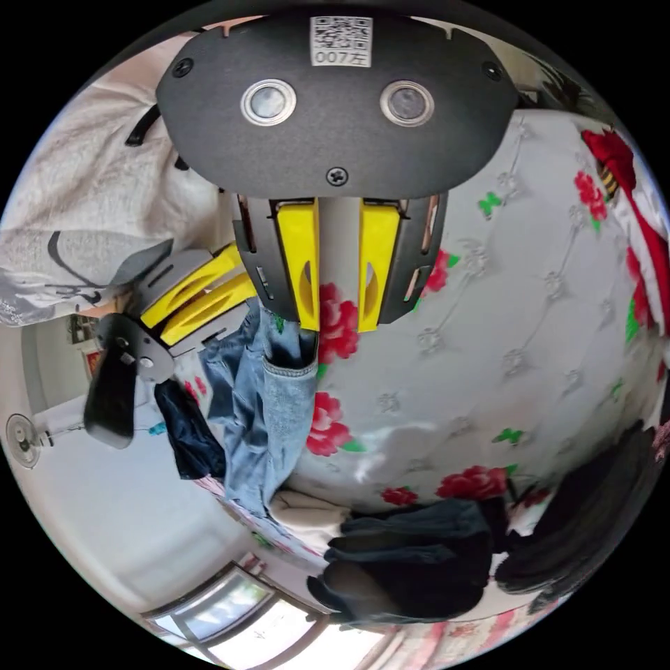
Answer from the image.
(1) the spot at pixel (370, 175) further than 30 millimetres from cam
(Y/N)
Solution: Y
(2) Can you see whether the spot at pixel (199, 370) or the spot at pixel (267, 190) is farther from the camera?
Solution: The spot at pixel (199, 370), by depth.
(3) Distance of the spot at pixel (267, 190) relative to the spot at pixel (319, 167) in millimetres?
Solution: roughly 17 millimetres
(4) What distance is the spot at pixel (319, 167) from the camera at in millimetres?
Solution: 44 millimetres from the camera.
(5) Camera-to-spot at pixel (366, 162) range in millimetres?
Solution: I'd estimate 42 millimetres.
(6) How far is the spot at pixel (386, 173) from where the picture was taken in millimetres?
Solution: Roughly 44 millimetres.
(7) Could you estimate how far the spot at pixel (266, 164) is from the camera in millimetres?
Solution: Depth: 43 millimetres.
